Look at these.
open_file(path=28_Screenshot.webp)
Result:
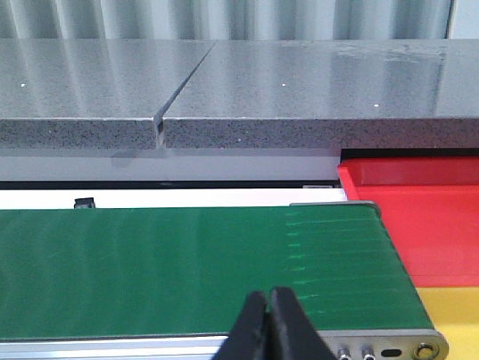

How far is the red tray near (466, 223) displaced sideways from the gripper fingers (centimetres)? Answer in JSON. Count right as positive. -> {"right_cm": 21.2}
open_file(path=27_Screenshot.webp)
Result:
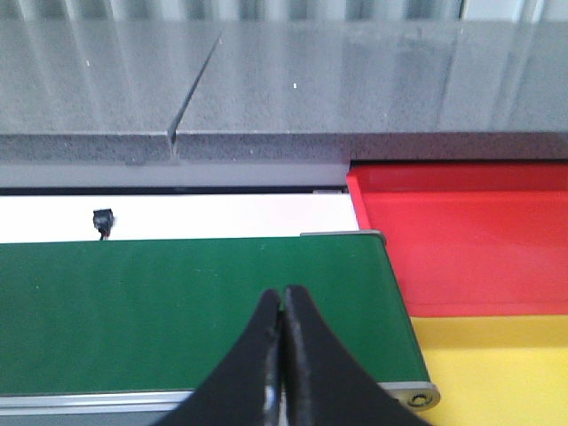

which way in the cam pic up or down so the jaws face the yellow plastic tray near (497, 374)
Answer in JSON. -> {"result": "down"}
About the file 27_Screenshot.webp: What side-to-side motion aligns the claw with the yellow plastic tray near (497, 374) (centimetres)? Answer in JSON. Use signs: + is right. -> {"right_cm": 17.3}
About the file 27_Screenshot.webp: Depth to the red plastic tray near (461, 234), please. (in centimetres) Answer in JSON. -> {"result_cm": 50.9}
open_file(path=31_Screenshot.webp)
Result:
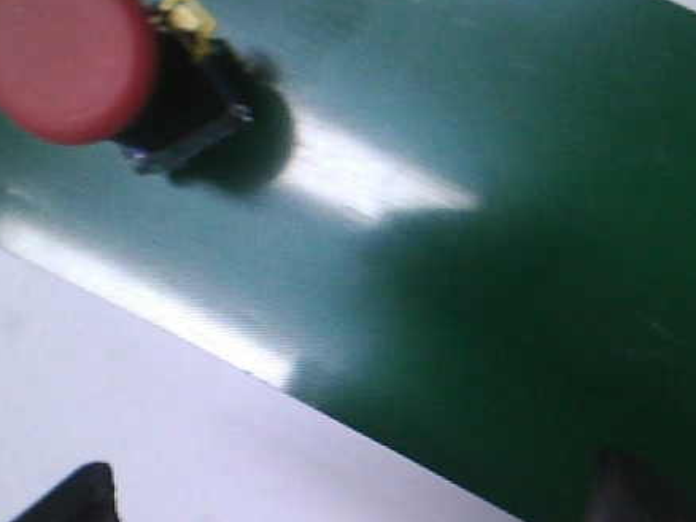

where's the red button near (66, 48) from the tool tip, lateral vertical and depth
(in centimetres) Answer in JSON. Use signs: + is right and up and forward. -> {"right_cm": -5.4, "up_cm": 6.4, "forward_cm": 4.9}
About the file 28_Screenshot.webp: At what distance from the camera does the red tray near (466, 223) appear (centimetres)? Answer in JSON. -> {"result_cm": 48.3}
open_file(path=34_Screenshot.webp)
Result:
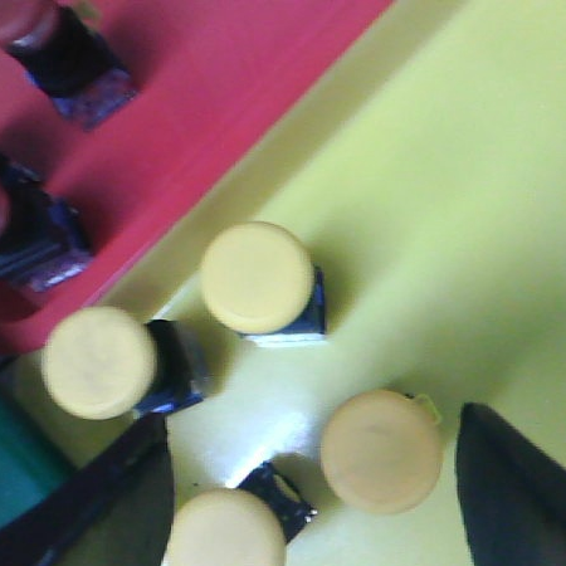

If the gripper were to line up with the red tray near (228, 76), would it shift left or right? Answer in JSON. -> {"result": "left"}
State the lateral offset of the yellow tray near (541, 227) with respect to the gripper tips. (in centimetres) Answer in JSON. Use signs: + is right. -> {"right_cm": 9.6}
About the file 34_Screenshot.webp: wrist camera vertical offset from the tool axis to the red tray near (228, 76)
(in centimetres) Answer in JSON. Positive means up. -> {"up_cm": 6.1}
